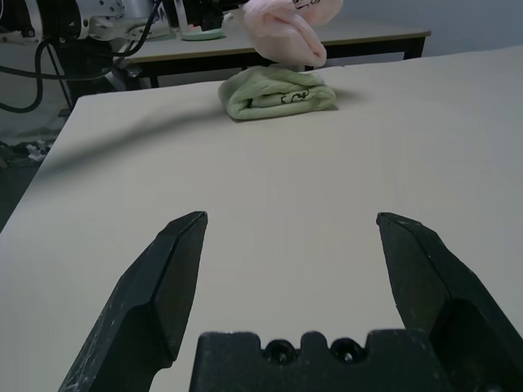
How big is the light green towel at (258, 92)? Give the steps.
Physical size: about 16.9 cm
Endpoints: (220, 97), (325, 85)
Size in pixels = sqrt((325 - 220)^2 + (97 - 85)^2) = 106 px
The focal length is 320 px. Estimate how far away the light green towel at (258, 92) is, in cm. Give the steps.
Distance = focal length * physical size / size in pixels = 320 * 16.9 / 106 = 51.0 cm
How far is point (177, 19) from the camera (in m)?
0.400
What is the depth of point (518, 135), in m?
0.421
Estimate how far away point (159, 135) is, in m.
0.440
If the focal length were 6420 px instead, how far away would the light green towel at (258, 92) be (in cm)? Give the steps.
Distance = focal length * physical size / size in pixels = 6420 * 16.9 / 106 = 1023.6 cm
